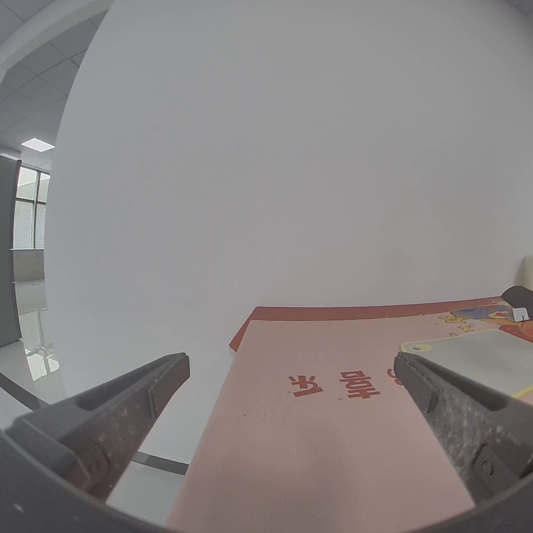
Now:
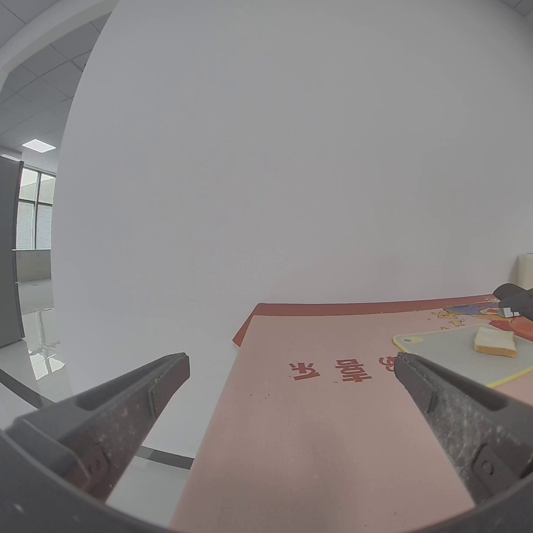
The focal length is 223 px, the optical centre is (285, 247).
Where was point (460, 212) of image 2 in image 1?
[466, 212]
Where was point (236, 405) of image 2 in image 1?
[228, 424]
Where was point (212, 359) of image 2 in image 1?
[209, 364]
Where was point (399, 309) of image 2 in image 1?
[404, 313]
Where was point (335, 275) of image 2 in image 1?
[337, 277]
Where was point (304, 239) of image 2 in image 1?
[305, 239]
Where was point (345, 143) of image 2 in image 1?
[348, 139]
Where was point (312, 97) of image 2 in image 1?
[314, 93]
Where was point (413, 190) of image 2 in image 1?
[418, 189]
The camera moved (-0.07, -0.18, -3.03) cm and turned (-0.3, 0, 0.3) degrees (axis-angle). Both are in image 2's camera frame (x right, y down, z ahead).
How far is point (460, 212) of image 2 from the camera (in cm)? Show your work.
Match in image 1: (466, 212)
Lens distortion: too large to triangulate
Estimated depth ≈ 65.1 cm
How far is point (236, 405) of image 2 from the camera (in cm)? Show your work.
Match in image 1: (228, 424)
Lens distortion: too large to triangulate
Estimated depth ≈ 20.3 cm
